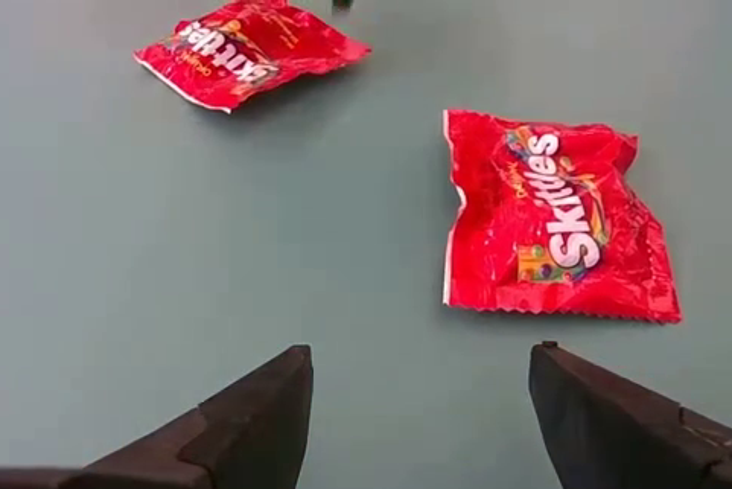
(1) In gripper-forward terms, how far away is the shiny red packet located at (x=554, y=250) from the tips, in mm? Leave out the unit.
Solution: 42
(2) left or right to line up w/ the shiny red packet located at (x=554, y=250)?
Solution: right
